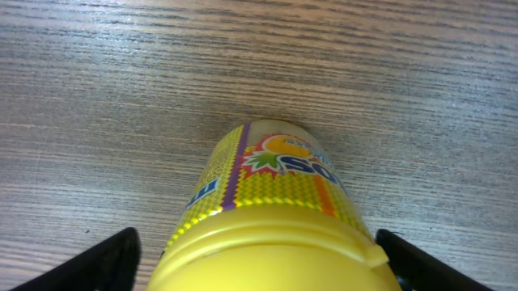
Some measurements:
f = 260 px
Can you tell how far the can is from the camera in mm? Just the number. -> 57
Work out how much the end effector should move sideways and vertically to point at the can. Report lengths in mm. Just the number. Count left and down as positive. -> (-3, -29)
